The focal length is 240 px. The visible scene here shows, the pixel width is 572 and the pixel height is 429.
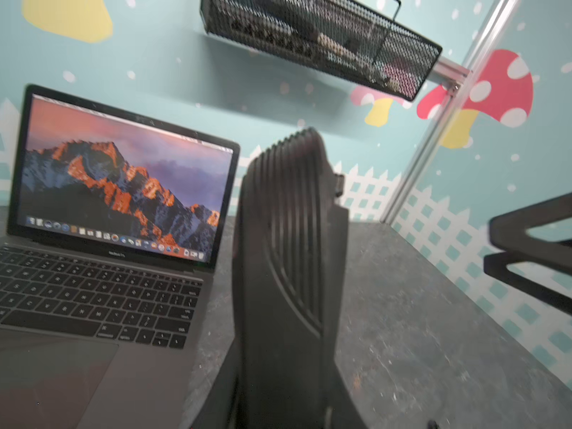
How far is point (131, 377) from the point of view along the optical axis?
0.25 meters

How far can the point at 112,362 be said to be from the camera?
257mm

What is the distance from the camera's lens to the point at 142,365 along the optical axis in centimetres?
26.3

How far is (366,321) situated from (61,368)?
1.364ft

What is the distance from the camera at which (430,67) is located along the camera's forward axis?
402mm

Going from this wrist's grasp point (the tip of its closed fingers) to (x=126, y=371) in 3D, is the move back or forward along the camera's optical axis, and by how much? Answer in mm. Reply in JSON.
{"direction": "forward", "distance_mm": 158}

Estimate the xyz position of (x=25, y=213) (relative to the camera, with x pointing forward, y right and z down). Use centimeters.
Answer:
(32.8, -37.4, -0.2)

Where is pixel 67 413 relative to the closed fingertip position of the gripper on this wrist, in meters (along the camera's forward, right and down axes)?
(0.119, -0.196, 0.123)

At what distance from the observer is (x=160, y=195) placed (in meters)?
0.36

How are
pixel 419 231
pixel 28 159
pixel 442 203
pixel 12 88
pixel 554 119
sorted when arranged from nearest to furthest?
1. pixel 28 159
2. pixel 12 88
3. pixel 554 119
4. pixel 442 203
5. pixel 419 231

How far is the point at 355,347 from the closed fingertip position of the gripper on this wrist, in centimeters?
33.3

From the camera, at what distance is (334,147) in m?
0.64

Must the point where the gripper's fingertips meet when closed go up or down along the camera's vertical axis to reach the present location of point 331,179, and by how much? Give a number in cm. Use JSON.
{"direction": "up", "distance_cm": 5.6}

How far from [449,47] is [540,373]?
683mm

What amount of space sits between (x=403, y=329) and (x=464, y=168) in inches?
18.26

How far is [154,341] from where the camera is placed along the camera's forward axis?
0.935ft

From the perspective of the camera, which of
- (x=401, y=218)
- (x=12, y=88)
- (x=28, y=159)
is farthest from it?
(x=401, y=218)

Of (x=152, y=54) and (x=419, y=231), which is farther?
(x=419, y=231)

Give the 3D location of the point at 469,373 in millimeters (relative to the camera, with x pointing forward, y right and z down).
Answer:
(409, 297, 242)

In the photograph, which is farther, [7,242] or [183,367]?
[7,242]

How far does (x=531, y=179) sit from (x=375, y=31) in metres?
0.49

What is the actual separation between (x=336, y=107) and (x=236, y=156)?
1.083 ft

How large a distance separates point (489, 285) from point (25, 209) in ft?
3.03

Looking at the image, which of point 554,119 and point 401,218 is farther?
point 401,218

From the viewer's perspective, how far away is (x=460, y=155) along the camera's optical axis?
0.67 metres

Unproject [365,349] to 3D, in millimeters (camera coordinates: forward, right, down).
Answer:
(380, 121, 195)

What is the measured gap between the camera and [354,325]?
0.41m
